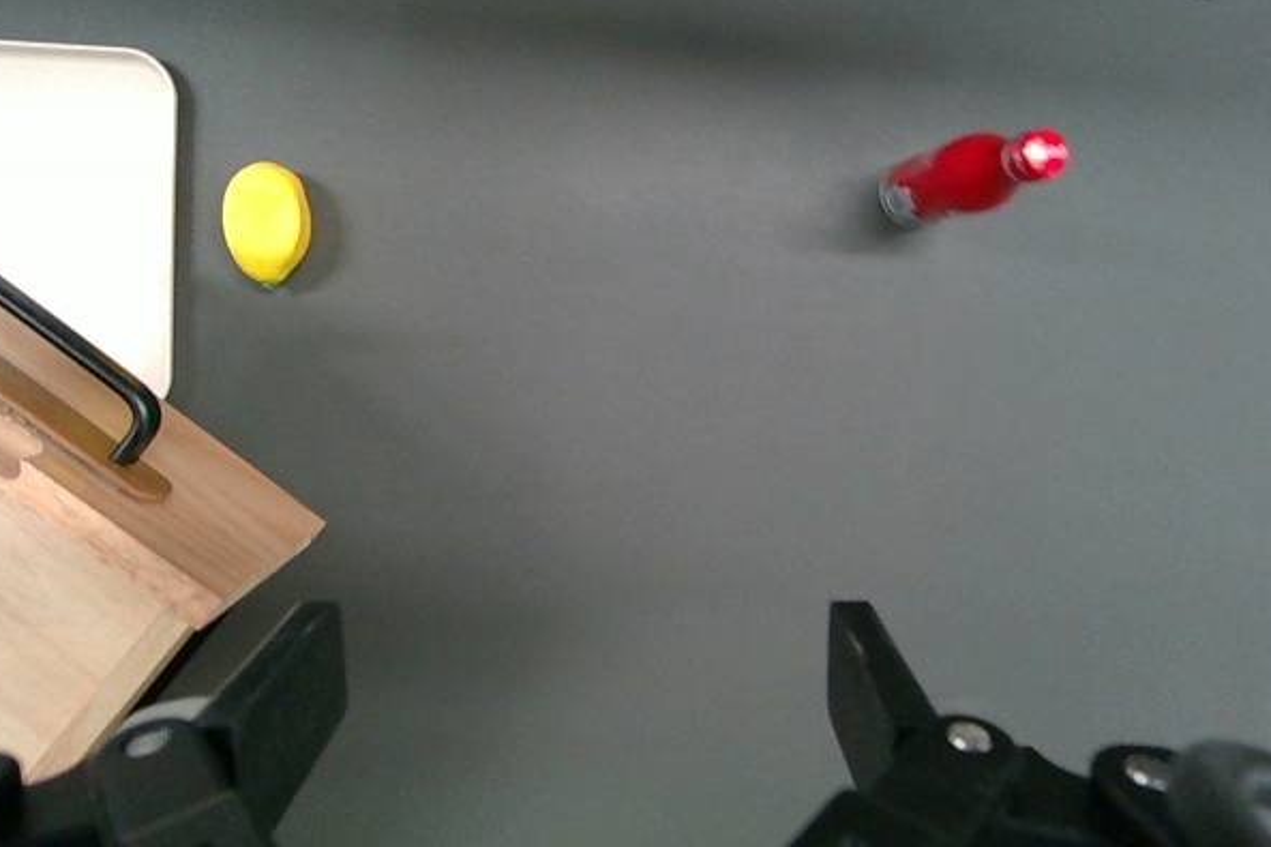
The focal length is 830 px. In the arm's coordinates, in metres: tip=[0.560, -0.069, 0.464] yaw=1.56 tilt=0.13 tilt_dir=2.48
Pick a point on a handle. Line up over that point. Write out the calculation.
Handle: at (76, 346)
Going straight down, the gripper lands at: (571, 388)
Gap right in the picture ≈ -0.208 m
Gap up in the picture ≈ 0.047 m
Picture right, in the arm's axes = (cos(yaw), sin(yaw)) = (cos(1.56), sin(1.56)) = (0.011, 1.000)
Picture up, in the arm's axes = (-sin(yaw), cos(yaw)) = (-1.000, 0.011)
Move = gap right · picture right + gap up · picture up = -0.208 · (0.011, 1.000) + 0.047 · (-1.000, 0.011) = (-0.049, -0.207) m
New position = tip + move = (0.560, -0.069) + (-0.049, -0.207) = (0.511, -0.276) m
Length of the move = √((-0.049)² + (-0.207)²) = 0.213 m
Lined up to begin with (within 0.02 m)? 0.213 ≥ 0.02, so no
